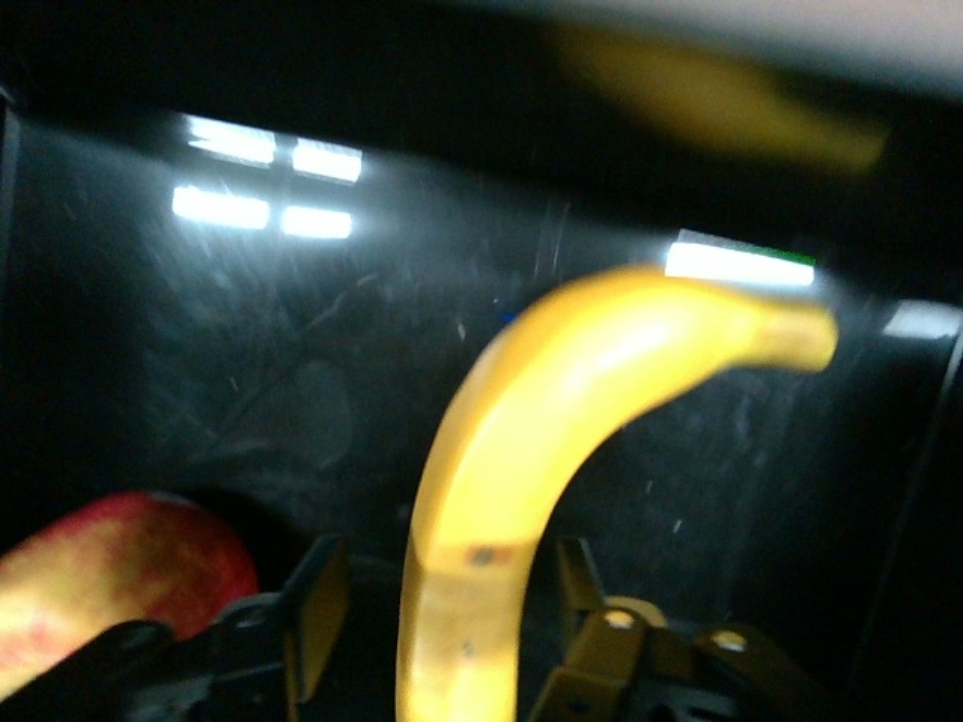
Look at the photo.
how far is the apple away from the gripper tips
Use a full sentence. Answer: The separation between the fingertips and the apple measures 8.2 cm.
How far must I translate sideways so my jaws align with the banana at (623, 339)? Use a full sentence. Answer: The horizontal offset in the image from the tool tip to the banana at (623, 339) is 4.3 cm right.
